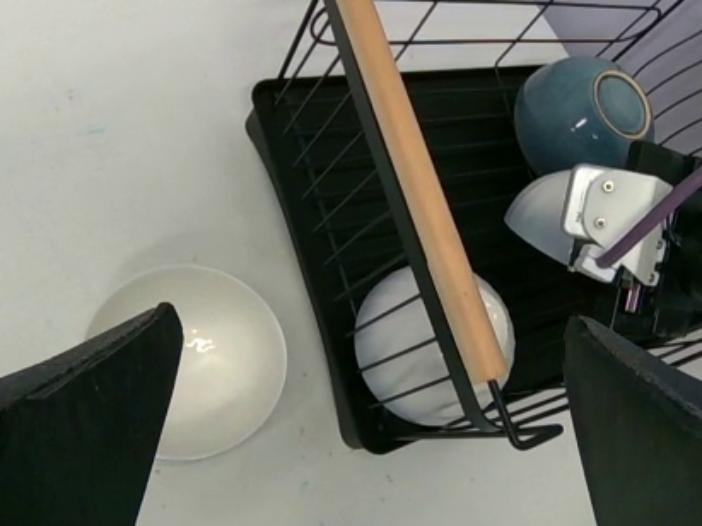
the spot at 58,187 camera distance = 48.6 centimetres.
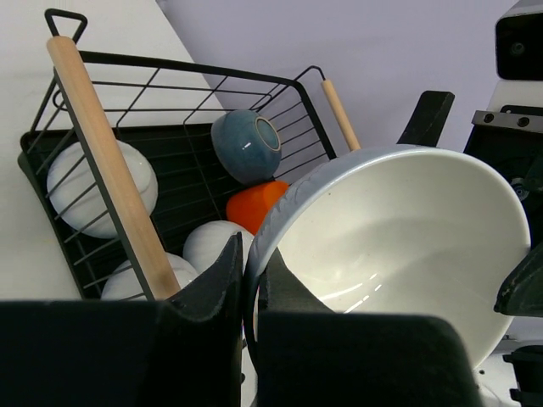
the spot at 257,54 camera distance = 66.6 centimetres.
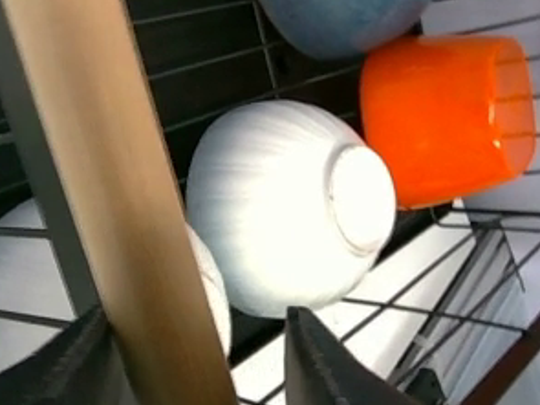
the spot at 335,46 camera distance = 40.8 centimetres.
